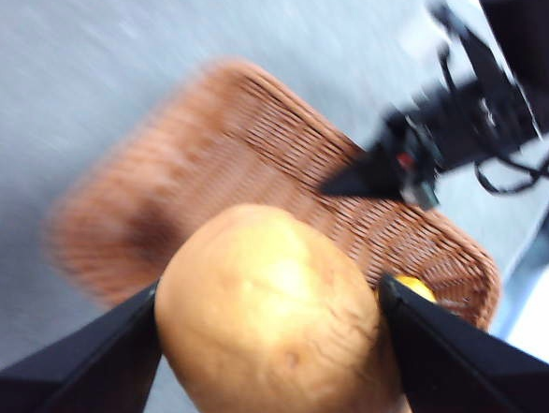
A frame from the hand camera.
Q1. Measure the straight-line distance from the point at (542, 365) to the potato at (273, 327).
A1. It comes to 51mm.

Q2. distance the point at (499, 232) and the point at (353, 398)
A2. The distance is about 468mm.

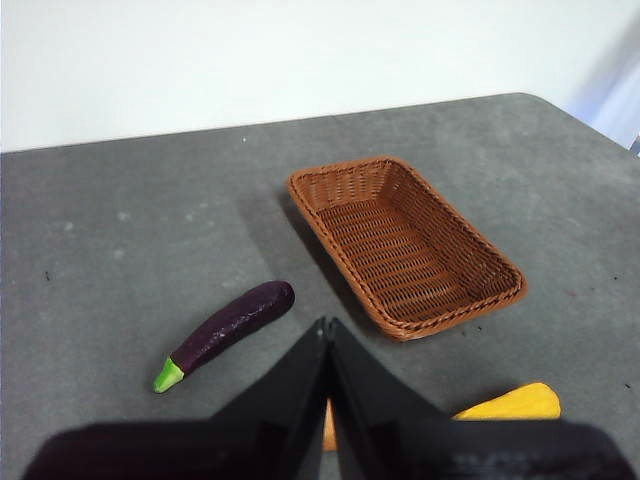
Q3. Measure the straight-line distance from the eggplant at (222, 324) to the point at (89, 20).
A3. It comes to 457mm.

Q4. distance the point at (586, 152) and the point at (389, 301)
A4. The distance is about 624mm.

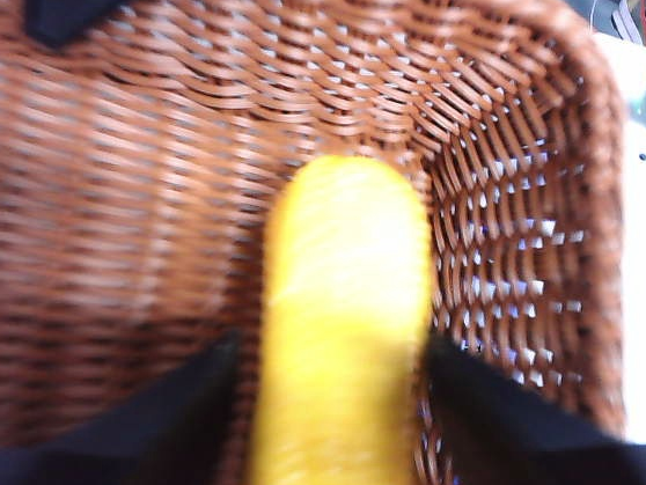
Q5. Measure the straight-line distance from the corn cob at (340, 320) to the point at (160, 301).
A5. It comes to 69mm.

Q6. distance the point at (609, 129) and the point at (262, 52)
A6. The distance is about 100mm.

